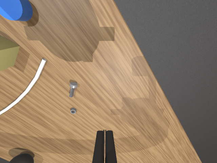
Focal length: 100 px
Input: Using depth, how far is the cylinder @ (16, 10) from the bolt @ (73, 86) (meters)?
Output: 0.140
Input: Between the bolt @ (73, 86) and the cylinder @ (16, 10), which is further from where the shot was taken?
Output: bolt
Input: Identify whichever of the nut @ (72, 111) and point (179, 19) lies farther from the camera.
Output: point (179, 19)
Input: does the camera sit more than 0.2 m from point (12, 140)
Return a boolean.
Output: True
Input: i need the depth for point (37, 11)
Give it in meters.
Output: 0.166
Input: How far back from the lens is point (161, 60) (meters)?
Output: 1.037
